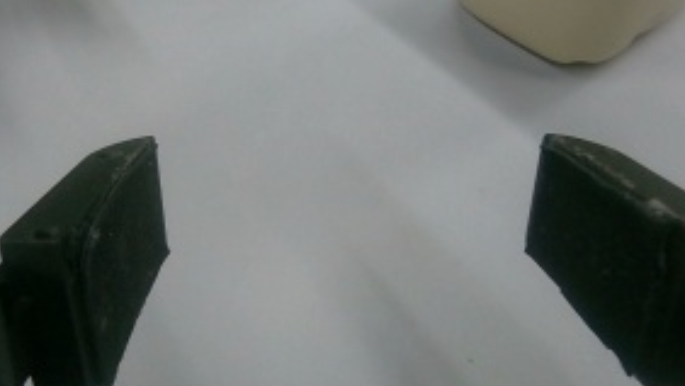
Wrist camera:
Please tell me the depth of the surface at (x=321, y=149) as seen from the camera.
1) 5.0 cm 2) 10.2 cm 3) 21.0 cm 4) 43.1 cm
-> 3
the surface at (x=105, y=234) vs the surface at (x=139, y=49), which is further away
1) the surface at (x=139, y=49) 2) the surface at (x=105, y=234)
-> 1
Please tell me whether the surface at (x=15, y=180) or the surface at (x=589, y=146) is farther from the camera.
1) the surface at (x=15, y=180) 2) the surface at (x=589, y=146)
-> 1
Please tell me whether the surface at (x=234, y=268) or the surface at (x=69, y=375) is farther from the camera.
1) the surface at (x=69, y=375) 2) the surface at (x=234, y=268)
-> 2
